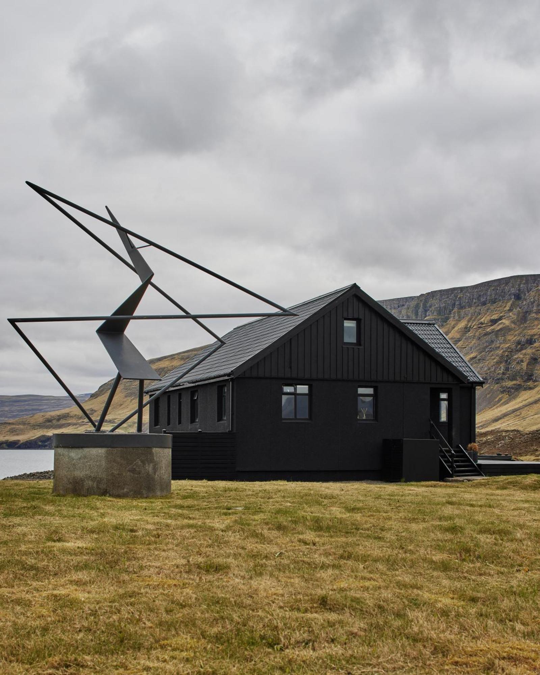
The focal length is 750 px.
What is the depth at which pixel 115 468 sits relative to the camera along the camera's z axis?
1315cm

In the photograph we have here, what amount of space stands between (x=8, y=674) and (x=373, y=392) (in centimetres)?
2220

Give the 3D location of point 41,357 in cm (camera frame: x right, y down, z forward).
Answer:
(-421, 36, 1386)

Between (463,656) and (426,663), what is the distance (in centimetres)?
30

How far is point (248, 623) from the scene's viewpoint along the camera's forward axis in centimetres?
556

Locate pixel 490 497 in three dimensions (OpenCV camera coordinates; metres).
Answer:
(4.55, 3.31, 15.52)

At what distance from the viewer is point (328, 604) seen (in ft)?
20.1

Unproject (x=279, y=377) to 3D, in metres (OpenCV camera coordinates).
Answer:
(0.32, 1.29, 24.47)

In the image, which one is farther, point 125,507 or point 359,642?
point 125,507

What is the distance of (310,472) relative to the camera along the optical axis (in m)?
24.9

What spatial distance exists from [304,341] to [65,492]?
42.5 feet

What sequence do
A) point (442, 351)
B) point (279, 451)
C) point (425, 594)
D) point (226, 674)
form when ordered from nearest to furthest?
point (226, 674)
point (425, 594)
point (279, 451)
point (442, 351)

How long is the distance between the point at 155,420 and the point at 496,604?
3024 centimetres

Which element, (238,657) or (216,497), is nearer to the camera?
(238,657)

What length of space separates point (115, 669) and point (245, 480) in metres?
19.5

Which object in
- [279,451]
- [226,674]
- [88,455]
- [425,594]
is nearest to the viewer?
[226,674]

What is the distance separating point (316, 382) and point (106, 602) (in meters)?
19.3

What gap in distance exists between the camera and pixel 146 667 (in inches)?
186

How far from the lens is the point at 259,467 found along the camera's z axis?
24.2 m

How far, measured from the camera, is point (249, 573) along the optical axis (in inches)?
286

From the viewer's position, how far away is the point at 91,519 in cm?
1045

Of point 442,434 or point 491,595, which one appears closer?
point 491,595

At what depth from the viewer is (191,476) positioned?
23.1 m
